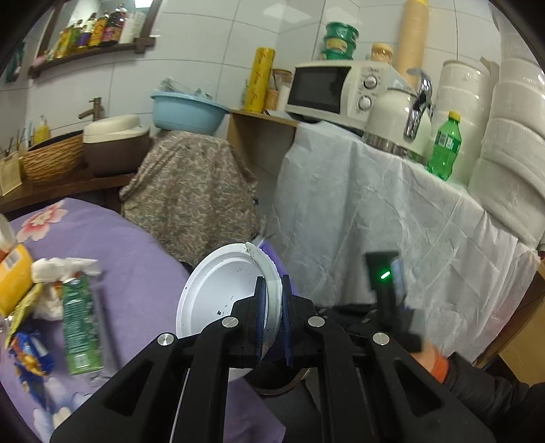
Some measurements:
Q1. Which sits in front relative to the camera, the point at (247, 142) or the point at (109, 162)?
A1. The point at (109, 162).

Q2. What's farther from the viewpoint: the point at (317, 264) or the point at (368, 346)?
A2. The point at (317, 264).

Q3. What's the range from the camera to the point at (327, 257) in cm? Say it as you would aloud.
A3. Fifty-five centimetres.

